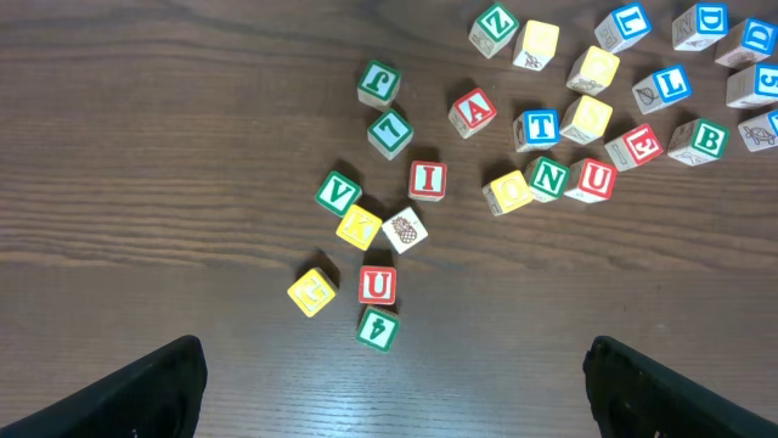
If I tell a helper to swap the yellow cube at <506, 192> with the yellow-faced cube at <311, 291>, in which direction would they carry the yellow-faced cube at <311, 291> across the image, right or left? right
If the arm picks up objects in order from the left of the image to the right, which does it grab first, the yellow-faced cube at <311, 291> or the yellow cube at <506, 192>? the yellow-faced cube
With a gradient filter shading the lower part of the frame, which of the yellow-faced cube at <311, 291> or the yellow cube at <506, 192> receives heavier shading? the yellow-faced cube
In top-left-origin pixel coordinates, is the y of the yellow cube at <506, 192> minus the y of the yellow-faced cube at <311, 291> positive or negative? negative
